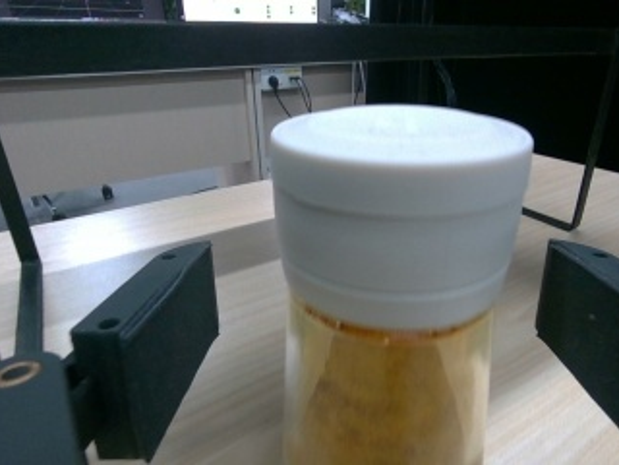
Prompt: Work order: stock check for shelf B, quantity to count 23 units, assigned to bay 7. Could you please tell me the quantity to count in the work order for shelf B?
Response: The quantity to count is 23 units.

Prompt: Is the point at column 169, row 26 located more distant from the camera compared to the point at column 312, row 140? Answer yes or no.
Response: Yes

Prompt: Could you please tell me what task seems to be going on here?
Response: A gripper appears to be lining up to grasp a container on a table.

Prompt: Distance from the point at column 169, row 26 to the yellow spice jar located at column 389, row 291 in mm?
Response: 130

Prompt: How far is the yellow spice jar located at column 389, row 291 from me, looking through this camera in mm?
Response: 82

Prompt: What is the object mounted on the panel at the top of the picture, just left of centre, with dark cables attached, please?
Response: A power outlet

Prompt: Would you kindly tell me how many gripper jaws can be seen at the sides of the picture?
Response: Two gripper jaws can be seen.

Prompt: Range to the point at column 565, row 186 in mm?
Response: 529

